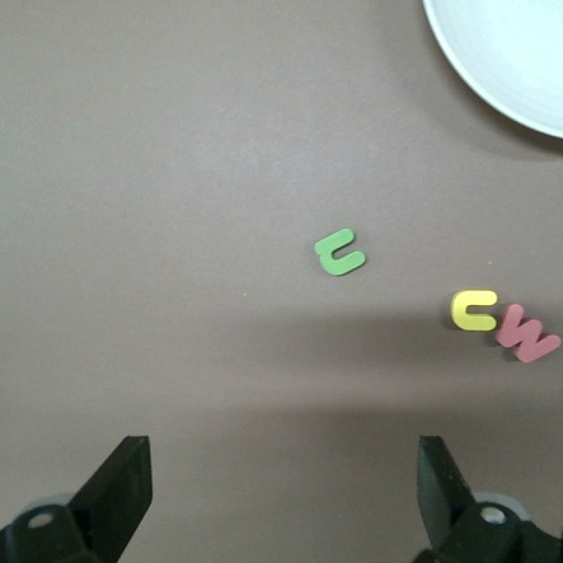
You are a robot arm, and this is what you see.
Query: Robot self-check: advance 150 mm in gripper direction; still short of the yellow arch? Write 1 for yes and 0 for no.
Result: 0
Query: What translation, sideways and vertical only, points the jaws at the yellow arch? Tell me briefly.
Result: Slide 94 mm right and 25 mm up.
